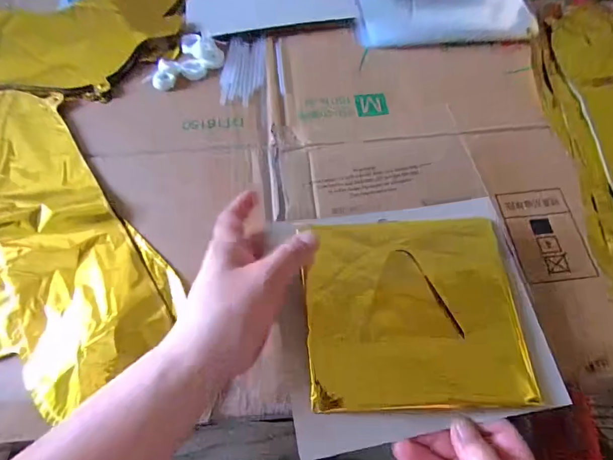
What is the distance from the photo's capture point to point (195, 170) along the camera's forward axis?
37.5cm

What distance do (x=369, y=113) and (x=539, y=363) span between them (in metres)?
0.28

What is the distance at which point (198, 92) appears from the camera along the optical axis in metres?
0.43

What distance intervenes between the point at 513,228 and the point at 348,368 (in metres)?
0.21

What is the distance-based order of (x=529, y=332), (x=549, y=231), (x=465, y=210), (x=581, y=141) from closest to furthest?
(x=529, y=332) < (x=465, y=210) < (x=549, y=231) < (x=581, y=141)

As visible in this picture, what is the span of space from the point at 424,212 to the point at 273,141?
0.17 meters

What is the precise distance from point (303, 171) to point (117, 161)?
184 millimetres

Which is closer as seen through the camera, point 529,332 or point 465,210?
point 529,332

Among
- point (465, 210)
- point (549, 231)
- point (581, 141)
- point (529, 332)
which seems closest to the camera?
point (529, 332)

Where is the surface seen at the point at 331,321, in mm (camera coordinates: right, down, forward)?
(17, 63, 263)

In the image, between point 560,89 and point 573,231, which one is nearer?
point 573,231

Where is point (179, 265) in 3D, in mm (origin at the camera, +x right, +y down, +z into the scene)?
(-110, 31, 331)

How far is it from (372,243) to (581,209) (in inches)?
8.37

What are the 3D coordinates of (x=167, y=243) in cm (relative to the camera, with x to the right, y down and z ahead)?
(-12.3, 1.2, 34.0)

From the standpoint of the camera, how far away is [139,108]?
41.6cm

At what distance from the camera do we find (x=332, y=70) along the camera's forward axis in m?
0.44

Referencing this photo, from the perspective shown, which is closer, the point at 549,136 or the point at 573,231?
the point at 573,231

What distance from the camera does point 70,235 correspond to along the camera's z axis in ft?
1.12

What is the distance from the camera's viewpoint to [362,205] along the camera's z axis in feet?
1.18

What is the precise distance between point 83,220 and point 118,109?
141 mm

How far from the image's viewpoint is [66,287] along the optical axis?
31.9 centimetres

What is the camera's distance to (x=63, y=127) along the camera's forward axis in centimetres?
40.4

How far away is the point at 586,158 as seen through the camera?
380 mm
